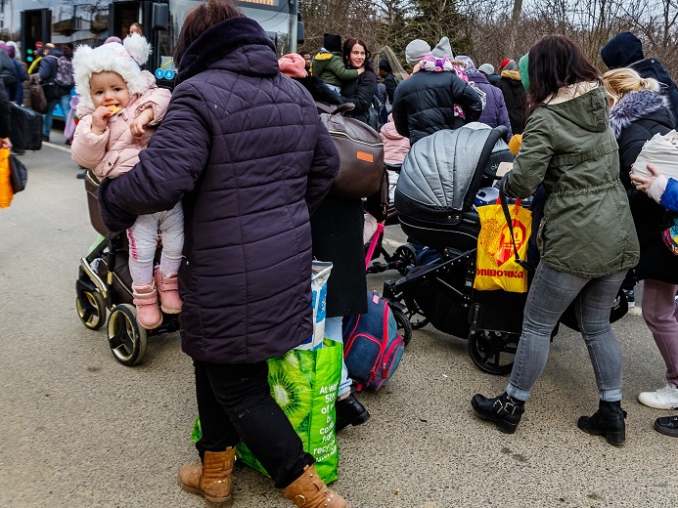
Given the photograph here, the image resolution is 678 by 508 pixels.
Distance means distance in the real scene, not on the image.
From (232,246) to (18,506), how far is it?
4.81 ft

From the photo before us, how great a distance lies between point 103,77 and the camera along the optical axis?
318 cm

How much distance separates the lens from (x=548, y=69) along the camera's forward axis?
321 cm

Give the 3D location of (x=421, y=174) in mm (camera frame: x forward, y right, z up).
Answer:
(4232, 501, 486)

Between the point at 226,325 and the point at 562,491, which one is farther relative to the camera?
the point at 562,491

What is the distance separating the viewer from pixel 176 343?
14.8ft

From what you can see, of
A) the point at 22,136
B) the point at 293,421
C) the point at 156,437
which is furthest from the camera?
the point at 22,136

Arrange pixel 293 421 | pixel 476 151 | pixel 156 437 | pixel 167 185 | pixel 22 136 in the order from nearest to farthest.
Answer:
1. pixel 167 185
2. pixel 293 421
3. pixel 156 437
4. pixel 476 151
5. pixel 22 136

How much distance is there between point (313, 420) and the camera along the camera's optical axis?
9.56 feet

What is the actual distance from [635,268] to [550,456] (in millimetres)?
1124

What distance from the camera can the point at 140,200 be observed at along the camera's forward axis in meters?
2.38

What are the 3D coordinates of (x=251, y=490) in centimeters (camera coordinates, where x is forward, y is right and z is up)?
(304, -37, -101)

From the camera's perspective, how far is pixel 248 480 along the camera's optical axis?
123 inches

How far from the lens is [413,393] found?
3969 millimetres

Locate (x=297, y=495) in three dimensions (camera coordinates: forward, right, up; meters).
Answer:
(2.56, -0.15, -0.87)

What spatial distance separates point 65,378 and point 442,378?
7.07ft

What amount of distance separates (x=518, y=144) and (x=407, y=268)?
6.12 feet

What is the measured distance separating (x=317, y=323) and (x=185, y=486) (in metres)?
0.87

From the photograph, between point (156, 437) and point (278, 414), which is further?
point (156, 437)

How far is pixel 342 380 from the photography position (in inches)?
137

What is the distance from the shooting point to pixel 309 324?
8.98ft

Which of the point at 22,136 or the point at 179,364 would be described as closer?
the point at 179,364

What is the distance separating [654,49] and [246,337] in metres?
19.4
